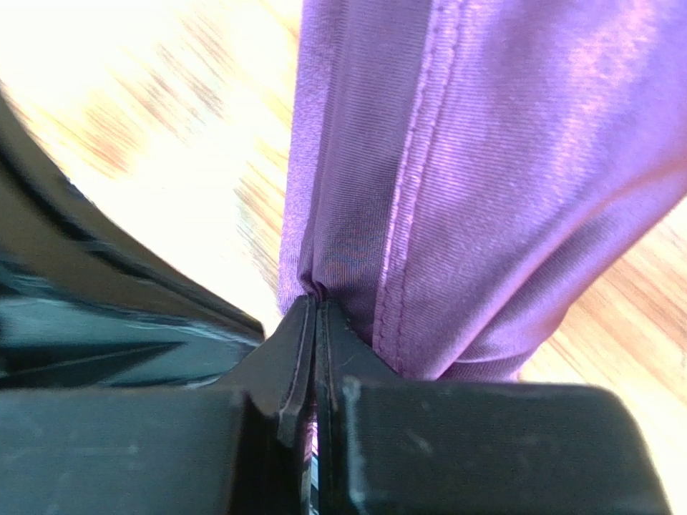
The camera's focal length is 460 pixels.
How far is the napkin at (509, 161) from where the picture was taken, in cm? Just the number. 11.0
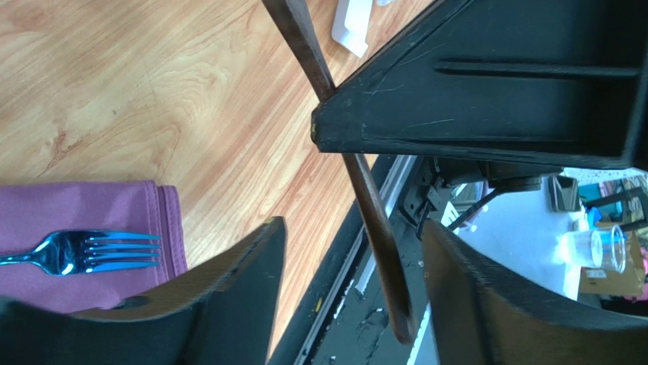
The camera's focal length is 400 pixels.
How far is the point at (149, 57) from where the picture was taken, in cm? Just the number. 27.9
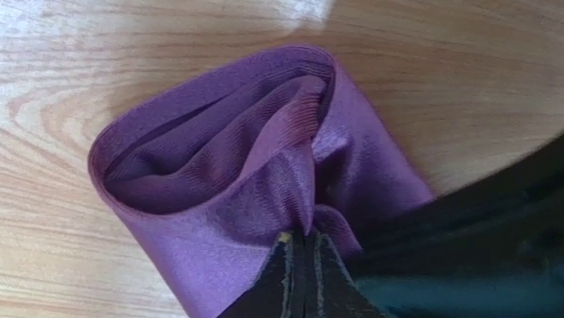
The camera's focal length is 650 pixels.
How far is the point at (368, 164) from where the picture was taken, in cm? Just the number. 15.8
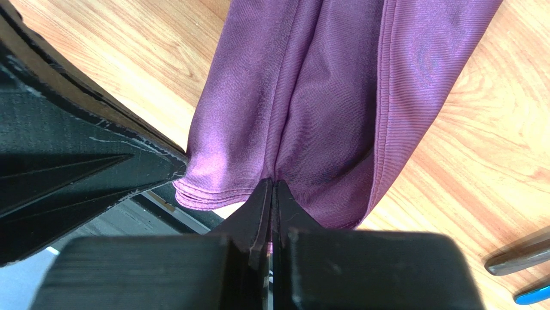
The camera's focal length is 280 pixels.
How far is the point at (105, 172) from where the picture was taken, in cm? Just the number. 10.6
